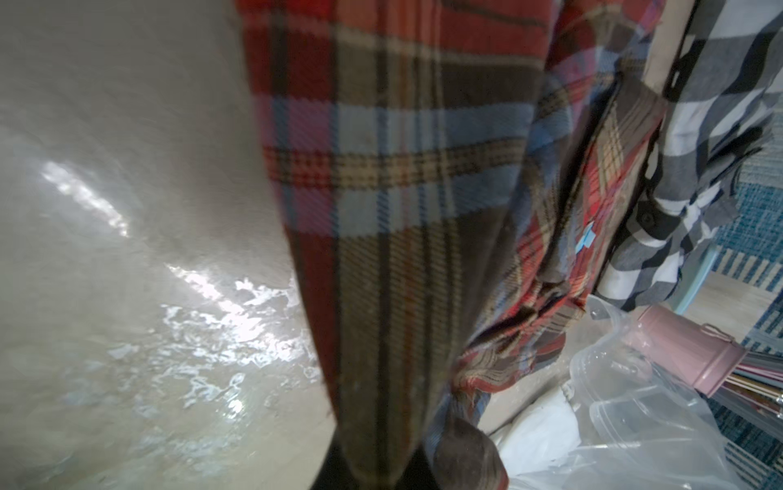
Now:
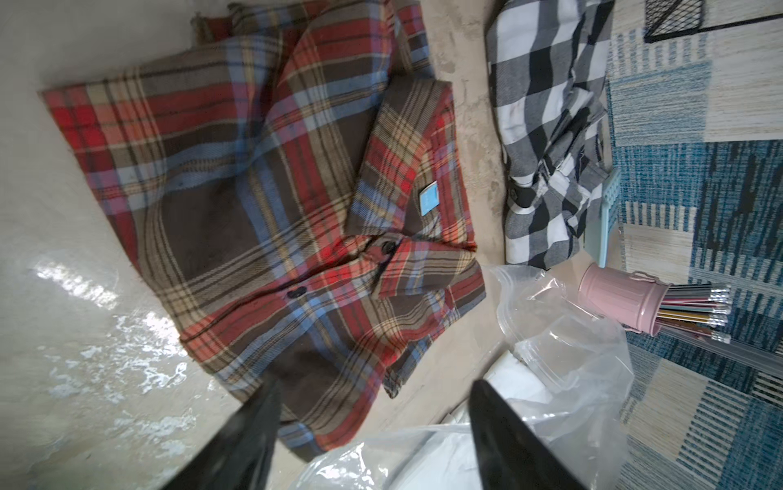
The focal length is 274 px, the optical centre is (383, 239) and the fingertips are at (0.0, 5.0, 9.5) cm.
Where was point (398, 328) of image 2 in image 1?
[475, 376]
